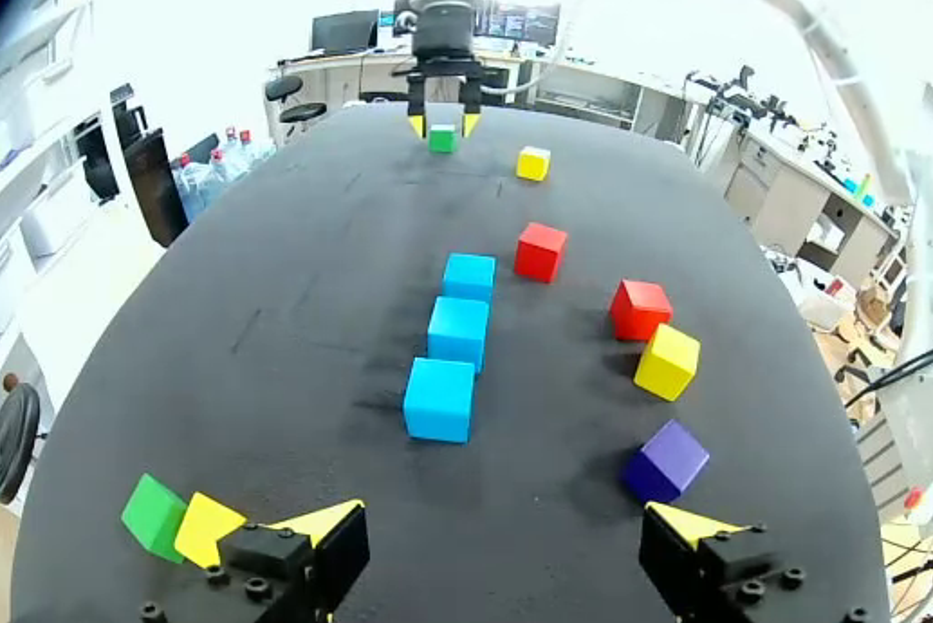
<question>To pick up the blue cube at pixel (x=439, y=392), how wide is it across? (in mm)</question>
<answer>around 32 millimeters</answer>
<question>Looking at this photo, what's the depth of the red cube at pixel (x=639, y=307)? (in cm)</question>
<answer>around 23.1 centimeters</answer>
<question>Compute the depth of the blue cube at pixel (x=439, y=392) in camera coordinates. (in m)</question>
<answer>around 0.175 meters</answer>
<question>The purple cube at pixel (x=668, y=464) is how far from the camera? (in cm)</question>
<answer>around 16.4 centimeters</answer>
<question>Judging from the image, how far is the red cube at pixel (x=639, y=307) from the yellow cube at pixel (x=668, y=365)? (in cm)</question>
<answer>around 4.5 centimeters</answer>
